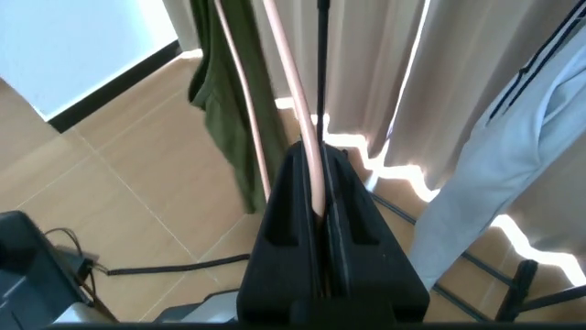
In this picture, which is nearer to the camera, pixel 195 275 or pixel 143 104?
pixel 195 275

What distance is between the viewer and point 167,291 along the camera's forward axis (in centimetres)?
106.0

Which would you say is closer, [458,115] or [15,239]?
[15,239]

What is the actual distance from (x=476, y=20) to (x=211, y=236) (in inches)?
41.35

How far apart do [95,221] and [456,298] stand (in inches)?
54.68

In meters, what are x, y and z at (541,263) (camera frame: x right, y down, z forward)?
(0.811, 0.319, 0.952)

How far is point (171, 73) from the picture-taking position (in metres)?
1.626

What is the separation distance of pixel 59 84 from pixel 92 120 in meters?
0.237

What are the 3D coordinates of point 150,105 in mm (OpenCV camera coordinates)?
(-729, -307, 1547)

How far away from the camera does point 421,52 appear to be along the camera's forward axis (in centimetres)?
77.5

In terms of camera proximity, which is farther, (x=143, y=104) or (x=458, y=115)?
(x=143, y=104)

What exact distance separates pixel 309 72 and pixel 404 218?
65.0 centimetres

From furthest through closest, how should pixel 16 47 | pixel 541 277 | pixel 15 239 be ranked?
pixel 16 47 > pixel 541 277 > pixel 15 239

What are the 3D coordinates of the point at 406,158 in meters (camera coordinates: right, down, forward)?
(0.456, -0.027, 1.167)

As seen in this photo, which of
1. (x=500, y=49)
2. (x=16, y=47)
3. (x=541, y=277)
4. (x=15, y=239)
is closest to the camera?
(x=15, y=239)

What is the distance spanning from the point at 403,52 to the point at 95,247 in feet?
4.315

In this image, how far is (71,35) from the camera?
1.445 meters

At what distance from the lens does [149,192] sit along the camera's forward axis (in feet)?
4.237

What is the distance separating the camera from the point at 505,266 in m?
0.962

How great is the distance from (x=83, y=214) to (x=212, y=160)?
0.589 metres

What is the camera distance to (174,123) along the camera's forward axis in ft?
4.823

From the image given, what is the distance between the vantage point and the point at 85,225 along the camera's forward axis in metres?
1.238

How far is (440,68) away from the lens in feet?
2.555
